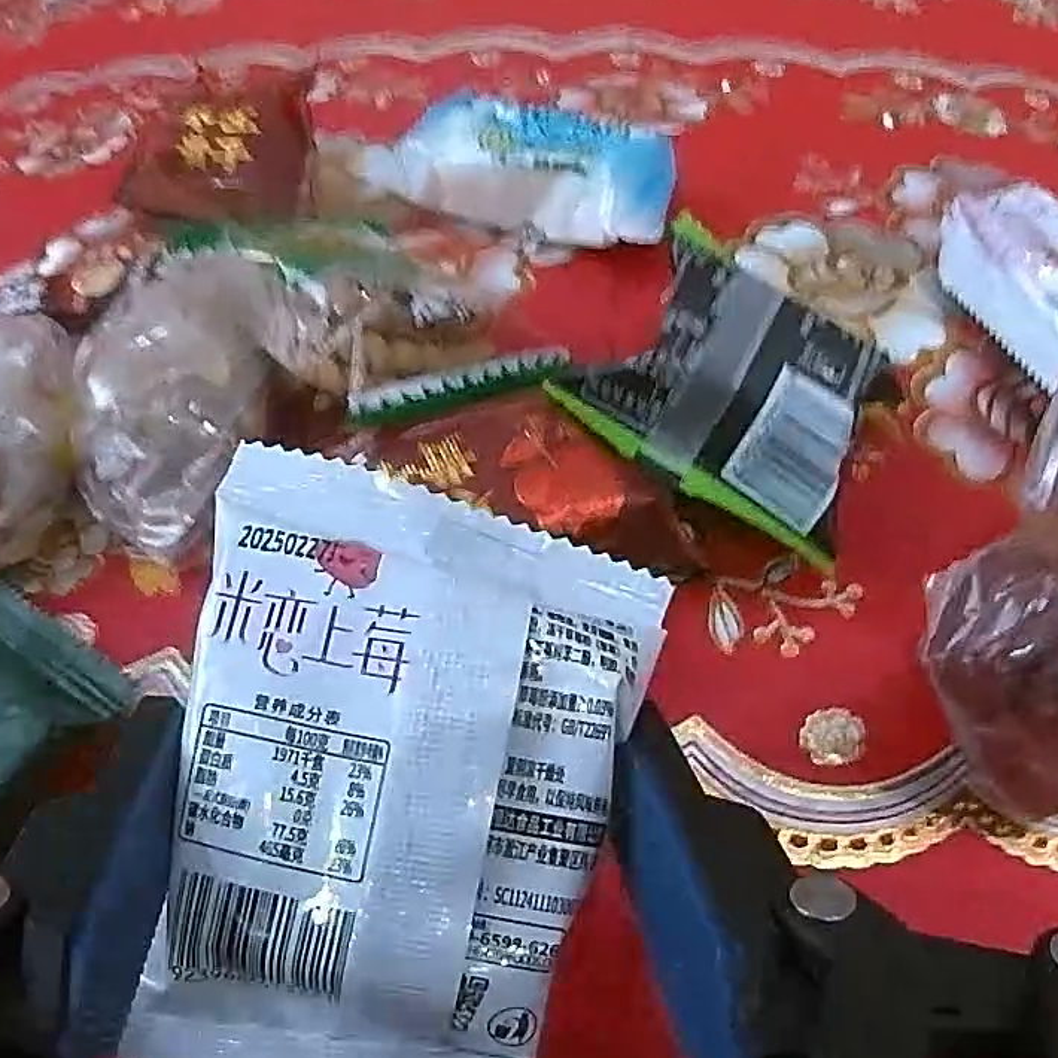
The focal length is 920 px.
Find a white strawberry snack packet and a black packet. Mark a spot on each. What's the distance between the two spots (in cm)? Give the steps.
White strawberry snack packet: at (389, 781), depth ≈ 10.1 cm
Black packet: at (763, 394), depth ≈ 15.0 cm
Gap across the image ≈ 8.2 cm
Depth gap = 15.0 - 10.1 = 4.9 cm
Straight-line distance = sqrt(gap across the image^2 + depth gap^2) = sqrt(8.2^2 + 4.9^2) = 9.6 cm
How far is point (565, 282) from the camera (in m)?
0.218
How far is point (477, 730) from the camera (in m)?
0.103
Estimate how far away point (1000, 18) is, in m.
0.282
